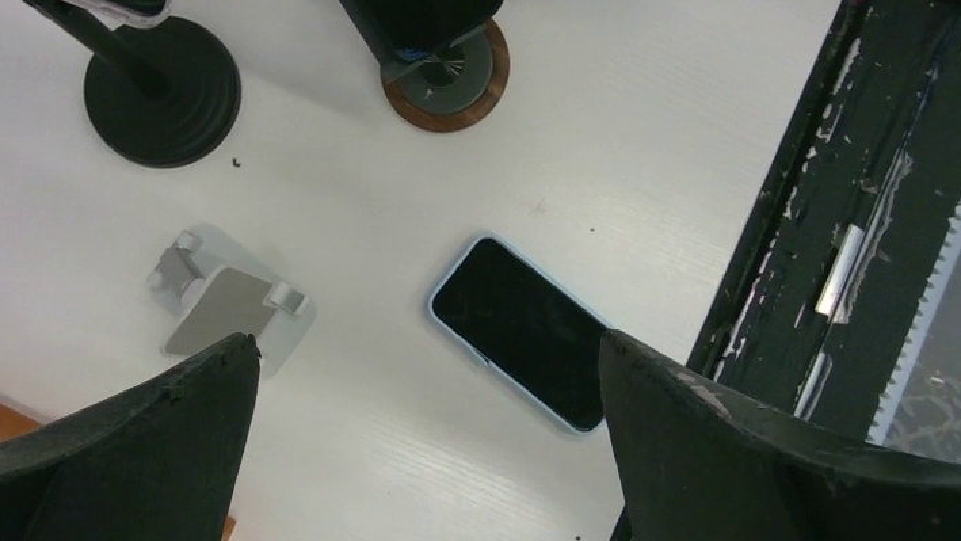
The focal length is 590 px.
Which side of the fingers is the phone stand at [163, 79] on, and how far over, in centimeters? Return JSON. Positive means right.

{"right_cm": -18.8}

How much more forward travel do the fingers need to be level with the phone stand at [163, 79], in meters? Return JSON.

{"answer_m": 0.290}

